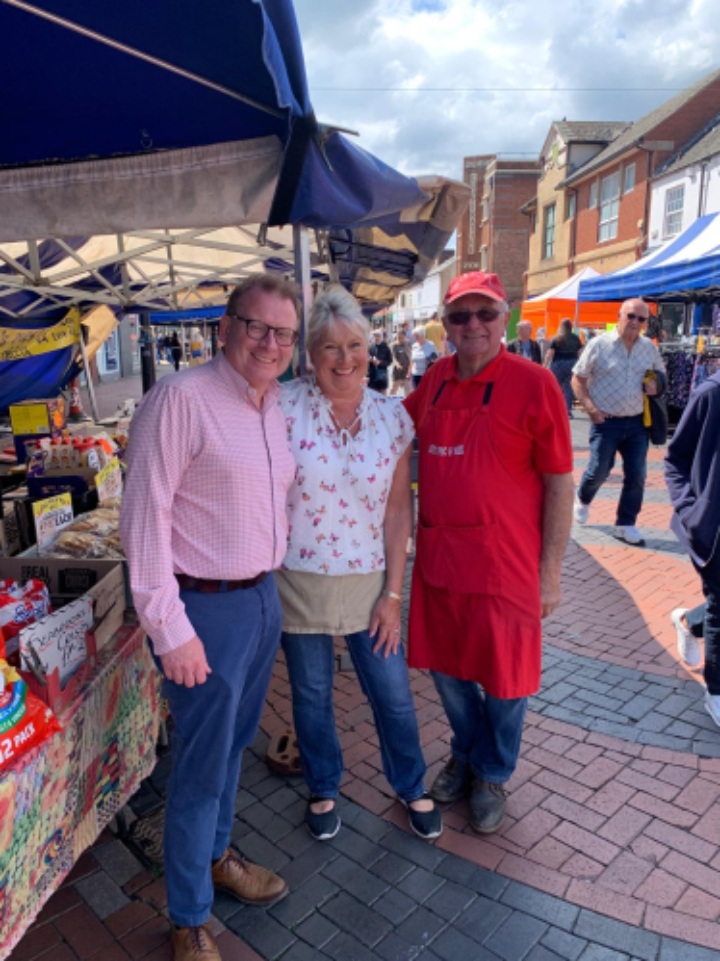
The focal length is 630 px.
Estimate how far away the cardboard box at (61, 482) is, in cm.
333.2
